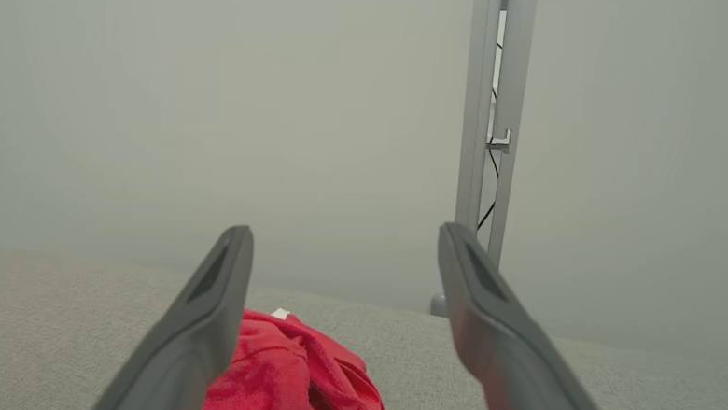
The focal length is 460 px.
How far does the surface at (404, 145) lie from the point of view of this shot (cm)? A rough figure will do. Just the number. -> 66
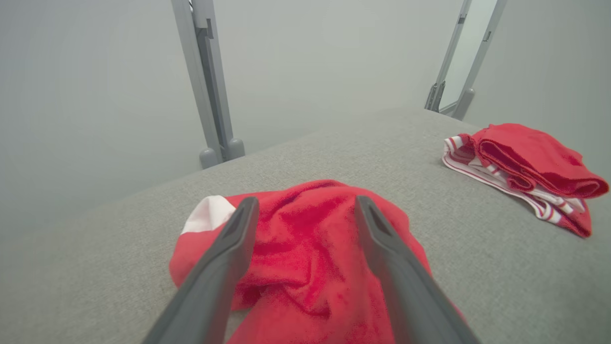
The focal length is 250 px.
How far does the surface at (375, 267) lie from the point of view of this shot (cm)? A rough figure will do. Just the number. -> 8
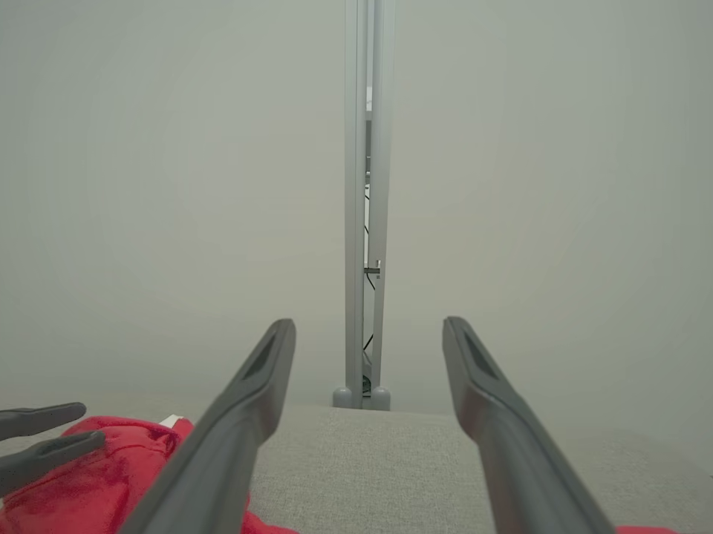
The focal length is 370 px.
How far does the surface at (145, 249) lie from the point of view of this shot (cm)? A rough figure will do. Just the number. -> 68
